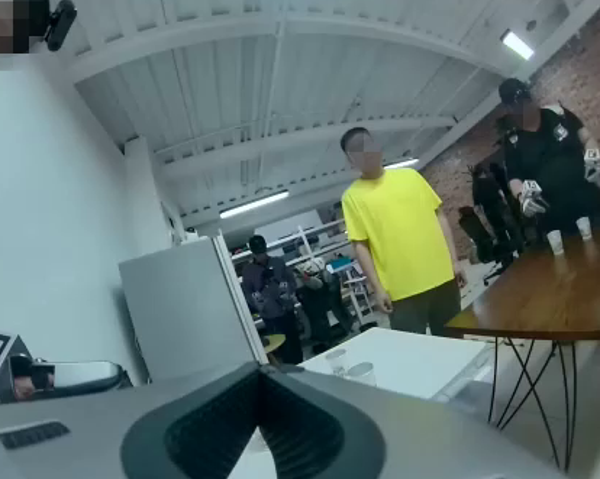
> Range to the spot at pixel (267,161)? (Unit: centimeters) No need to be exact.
303 cm
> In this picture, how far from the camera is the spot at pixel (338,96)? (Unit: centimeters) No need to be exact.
240 cm
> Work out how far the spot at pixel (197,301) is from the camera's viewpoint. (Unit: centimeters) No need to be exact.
93 cm
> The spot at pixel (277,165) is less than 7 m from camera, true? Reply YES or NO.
YES
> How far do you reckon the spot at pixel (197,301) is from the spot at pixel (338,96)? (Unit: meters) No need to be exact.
2.65 m
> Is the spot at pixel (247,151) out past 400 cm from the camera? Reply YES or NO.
NO
